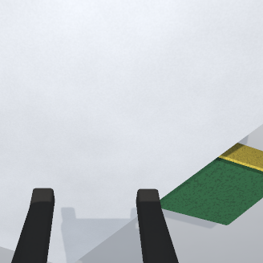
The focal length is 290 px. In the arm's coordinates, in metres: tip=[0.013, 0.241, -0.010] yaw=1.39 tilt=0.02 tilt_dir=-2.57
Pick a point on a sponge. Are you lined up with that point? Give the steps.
Sponge: at (224, 186)
Going straight down, the gripper lands at: (96, 136)
Offset right in the image ≈ 0.094 m
Offset up in the image ≈ -0.082 m
Image right, in the arm's axes = (cos(yaw), sin(yaw)) = (cos(1.39), sin(1.39)) = (0.180, 0.984)
Image up, in the arm's axes = (-sin(yaw), cos(yaw)) = (-0.984, 0.180)
Move = offset right × image right + offset up × image up = 0.094 × (0.180, 0.984) + (-0.082) × (-0.984, 0.180) = (0.098, 0.078) m
Target = tip + move = (0.013, 0.241) + (0.098, 0.078) = (0.111, 0.319) m
Length of the move = √(0.098² + 0.078²) = 0.125 m
Lined up (within 0.02 m)? 0.125 ≥ 0.02, so no
